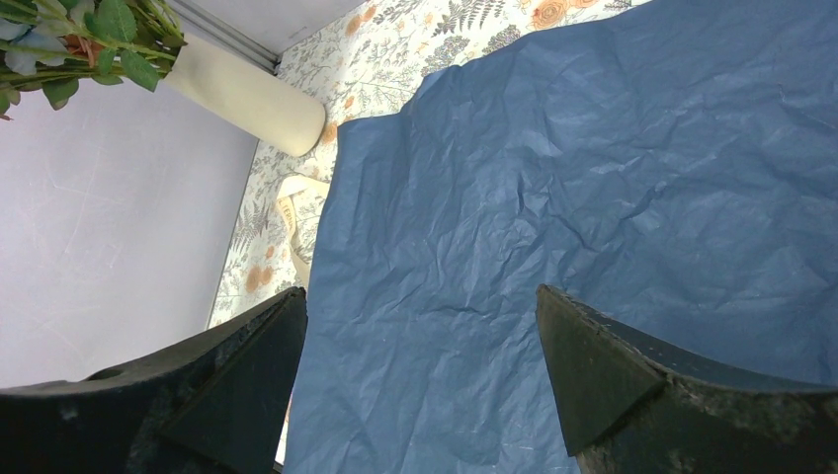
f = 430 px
Q1. How wide is the off-white vase at <236, 91> from the gripper's point of view?
(A) 8.4 centimetres
(B) 5.3 centimetres
A1. A

Q2. What's the distance from my viewpoint to the off-white vase at <236, 91>?
(A) 93.0 centimetres
(B) 57.0 centimetres
(C) 151.6 centimetres
A2. B

